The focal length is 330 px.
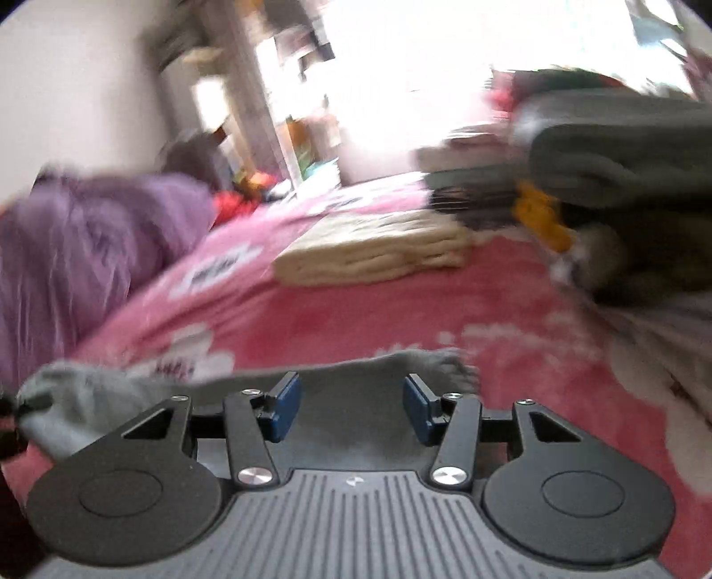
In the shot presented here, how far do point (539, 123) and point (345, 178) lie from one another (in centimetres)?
334.8

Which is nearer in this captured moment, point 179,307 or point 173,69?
point 179,307

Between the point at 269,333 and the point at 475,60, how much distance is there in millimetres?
3237

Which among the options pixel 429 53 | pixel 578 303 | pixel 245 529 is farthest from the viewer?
pixel 429 53

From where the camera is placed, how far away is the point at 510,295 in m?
0.31

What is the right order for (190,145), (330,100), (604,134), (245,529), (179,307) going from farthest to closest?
(330,100) → (190,145) → (179,307) → (604,134) → (245,529)

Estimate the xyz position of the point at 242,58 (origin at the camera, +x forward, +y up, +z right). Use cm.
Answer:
(170.1, 165.9, -76.7)

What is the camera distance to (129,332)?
507 mm

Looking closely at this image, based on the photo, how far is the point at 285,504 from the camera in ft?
0.17

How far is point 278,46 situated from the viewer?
1914mm

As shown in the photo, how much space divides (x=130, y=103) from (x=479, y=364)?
90.72 inches

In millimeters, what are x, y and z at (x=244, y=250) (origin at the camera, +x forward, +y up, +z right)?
(720, 119, -253)

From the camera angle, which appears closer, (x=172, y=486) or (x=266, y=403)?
(x=172, y=486)

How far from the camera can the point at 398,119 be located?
2841 millimetres

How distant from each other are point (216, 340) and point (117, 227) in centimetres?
55.5

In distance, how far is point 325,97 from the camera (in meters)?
2.76

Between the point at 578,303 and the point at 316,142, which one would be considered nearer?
the point at 578,303

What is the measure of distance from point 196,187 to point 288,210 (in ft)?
1.02

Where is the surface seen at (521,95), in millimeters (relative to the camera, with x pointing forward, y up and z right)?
(254, 208, 168)

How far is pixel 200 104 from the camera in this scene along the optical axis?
1.62 meters

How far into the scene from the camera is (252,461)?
6.2cm

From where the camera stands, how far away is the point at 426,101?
268.0 centimetres

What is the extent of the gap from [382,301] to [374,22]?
3281 millimetres
